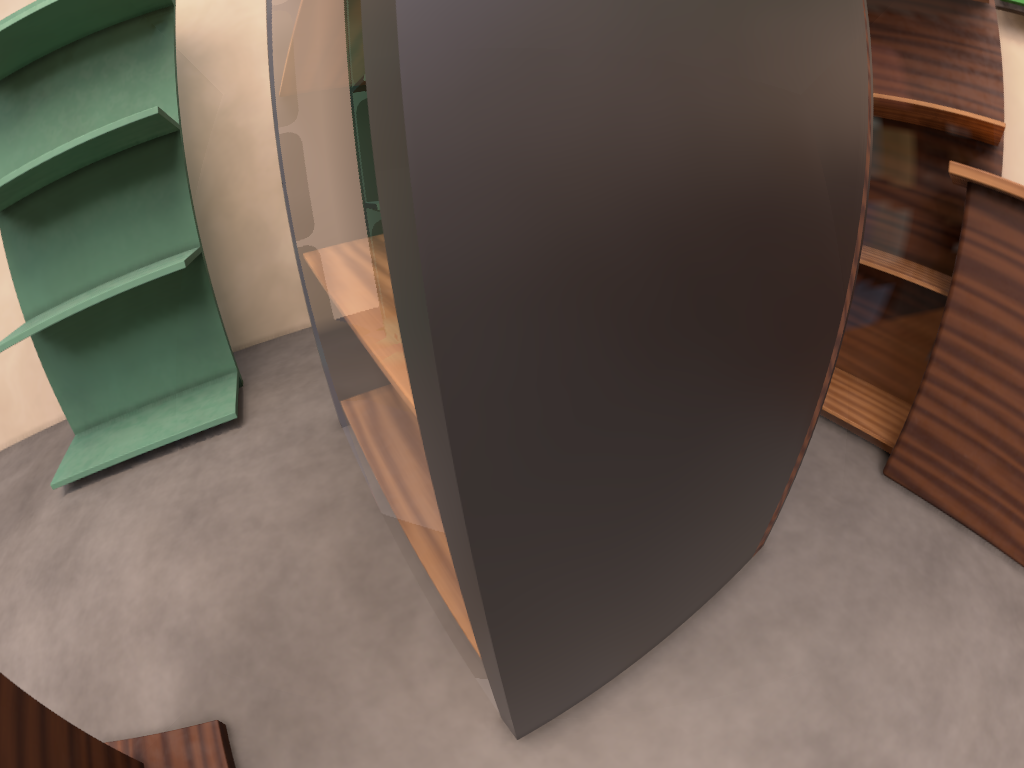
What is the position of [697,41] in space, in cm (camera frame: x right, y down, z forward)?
(10.7, -19.8, 17.5)

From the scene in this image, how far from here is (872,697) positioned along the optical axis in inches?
16.64

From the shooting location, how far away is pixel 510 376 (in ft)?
0.664

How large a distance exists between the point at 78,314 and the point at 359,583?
1578 millimetres

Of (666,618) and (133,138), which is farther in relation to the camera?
(133,138)

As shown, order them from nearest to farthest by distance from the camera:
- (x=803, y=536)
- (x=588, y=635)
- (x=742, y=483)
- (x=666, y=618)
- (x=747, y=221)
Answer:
(x=747, y=221) → (x=588, y=635) → (x=742, y=483) → (x=666, y=618) → (x=803, y=536)

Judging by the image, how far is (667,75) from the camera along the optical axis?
17.6 centimetres

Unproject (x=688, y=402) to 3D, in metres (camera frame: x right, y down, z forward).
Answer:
(0.134, 0.014, 0.307)

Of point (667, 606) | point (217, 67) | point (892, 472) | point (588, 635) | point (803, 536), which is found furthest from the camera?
point (217, 67)

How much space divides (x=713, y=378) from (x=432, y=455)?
0.736 feet

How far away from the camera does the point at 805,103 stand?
0.835ft

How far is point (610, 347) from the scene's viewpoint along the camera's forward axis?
0.233 m

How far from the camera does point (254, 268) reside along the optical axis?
1844 mm

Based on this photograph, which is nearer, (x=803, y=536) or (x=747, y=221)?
(x=747, y=221)

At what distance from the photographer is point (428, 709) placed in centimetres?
56.1

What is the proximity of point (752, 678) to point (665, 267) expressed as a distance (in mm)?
738

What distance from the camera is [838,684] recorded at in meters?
0.473

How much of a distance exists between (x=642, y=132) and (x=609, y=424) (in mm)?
171

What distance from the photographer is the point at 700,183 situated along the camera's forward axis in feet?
0.723

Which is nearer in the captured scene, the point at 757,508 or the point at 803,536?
the point at 757,508

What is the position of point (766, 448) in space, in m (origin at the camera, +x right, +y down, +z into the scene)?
(0.328, 0.083, 0.480)

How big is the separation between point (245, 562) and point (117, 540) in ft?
1.751

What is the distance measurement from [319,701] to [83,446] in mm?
1534
